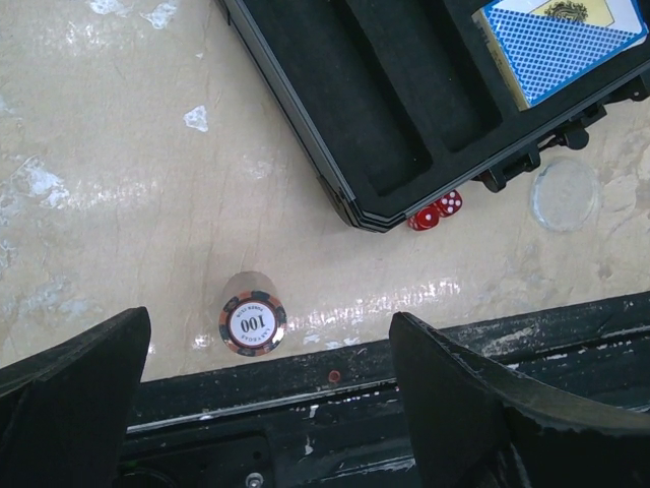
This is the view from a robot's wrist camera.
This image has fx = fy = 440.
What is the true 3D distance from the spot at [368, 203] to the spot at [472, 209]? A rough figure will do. 13cm
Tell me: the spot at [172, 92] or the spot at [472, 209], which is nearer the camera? the spot at [172, 92]
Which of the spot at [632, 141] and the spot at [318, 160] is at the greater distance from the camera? the spot at [632, 141]
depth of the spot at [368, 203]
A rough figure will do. 26cm
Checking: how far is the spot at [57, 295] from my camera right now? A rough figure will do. 29cm
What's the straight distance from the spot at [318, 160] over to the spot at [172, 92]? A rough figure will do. 11cm
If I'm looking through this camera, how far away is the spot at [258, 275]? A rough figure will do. 31cm
